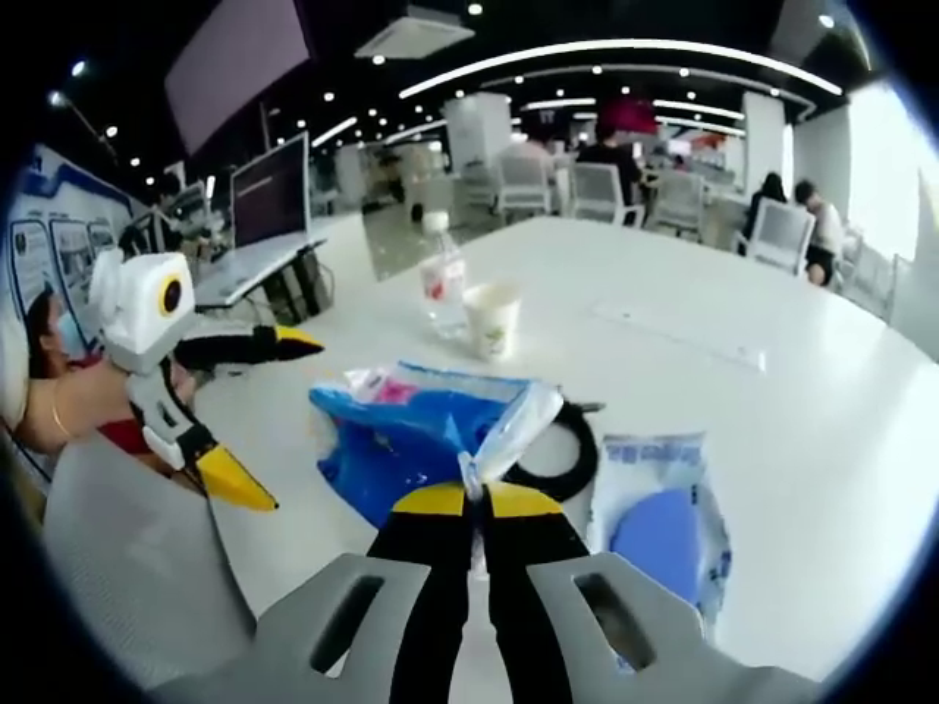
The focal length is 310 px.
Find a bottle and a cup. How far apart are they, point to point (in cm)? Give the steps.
Bottle: at (445, 270), depth ≈ 38.9 cm
Cup: at (487, 329), depth ≈ 36.2 cm
Difference across the image ≈ 9.3 cm
Depth difference = 38.9 − 36.2 = 2.7 cm
Distance = √(difference across the image² + depth difference²) = √(9.3² + 2.7²) = 9.7 cm
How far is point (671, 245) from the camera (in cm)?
72.3
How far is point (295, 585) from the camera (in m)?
0.167
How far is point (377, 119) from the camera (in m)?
4.206
